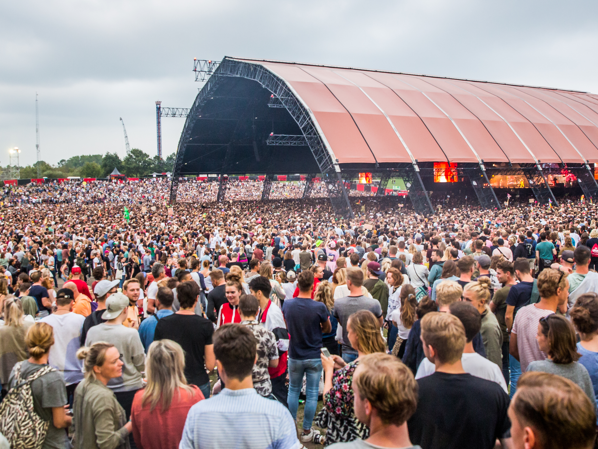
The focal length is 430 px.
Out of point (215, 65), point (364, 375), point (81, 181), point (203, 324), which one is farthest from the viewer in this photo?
point (81, 181)

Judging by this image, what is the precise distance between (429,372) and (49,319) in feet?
13.7

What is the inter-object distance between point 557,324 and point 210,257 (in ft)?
29.5

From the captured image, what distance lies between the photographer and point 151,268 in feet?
26.9

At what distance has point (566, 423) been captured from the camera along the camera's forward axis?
1.83 metres

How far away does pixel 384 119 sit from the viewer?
29.0 m

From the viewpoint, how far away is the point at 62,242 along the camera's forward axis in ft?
56.6

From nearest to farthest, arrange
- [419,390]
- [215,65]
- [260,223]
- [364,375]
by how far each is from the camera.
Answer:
1. [364,375]
2. [419,390]
3. [260,223]
4. [215,65]

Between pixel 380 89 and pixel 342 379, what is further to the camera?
pixel 380 89

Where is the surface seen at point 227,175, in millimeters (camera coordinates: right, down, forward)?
(-7905, -5394, 47342)

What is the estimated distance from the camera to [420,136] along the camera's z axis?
29.2 m

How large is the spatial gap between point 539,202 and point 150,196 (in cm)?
5476

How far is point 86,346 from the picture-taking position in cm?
417

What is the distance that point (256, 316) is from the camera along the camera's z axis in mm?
4416

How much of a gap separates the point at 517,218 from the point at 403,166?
9171mm

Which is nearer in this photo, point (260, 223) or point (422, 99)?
point (260, 223)

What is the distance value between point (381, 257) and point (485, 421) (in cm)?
792

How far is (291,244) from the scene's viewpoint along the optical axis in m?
14.6

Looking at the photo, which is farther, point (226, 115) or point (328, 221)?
point (226, 115)

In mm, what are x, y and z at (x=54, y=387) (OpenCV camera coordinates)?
(-1918, 1274, 3367)

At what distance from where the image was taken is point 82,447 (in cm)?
310

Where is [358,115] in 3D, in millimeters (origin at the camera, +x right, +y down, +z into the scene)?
(3870, -7112, 28156)

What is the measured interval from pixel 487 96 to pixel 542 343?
3898cm
